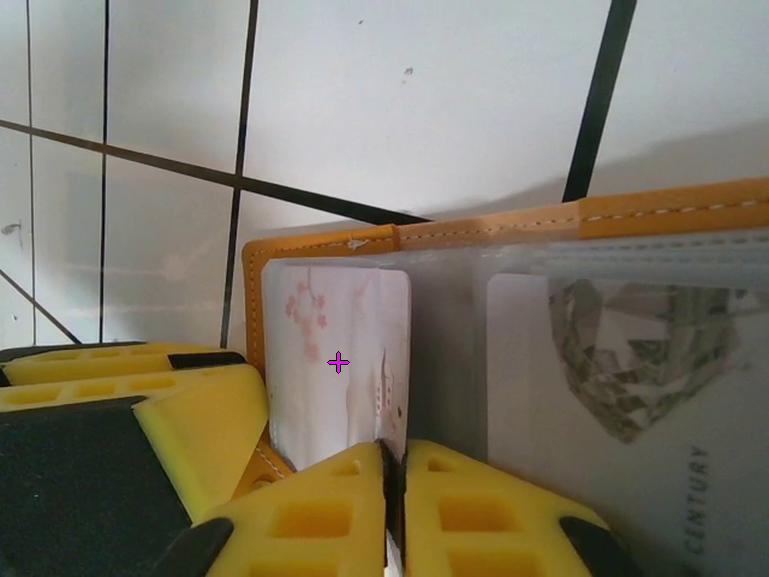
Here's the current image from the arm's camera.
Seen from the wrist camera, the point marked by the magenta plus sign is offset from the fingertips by 0.5 in to the left.
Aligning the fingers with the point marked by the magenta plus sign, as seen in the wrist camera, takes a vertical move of 0.5 in up.
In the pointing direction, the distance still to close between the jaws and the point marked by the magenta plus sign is 0.7 in.
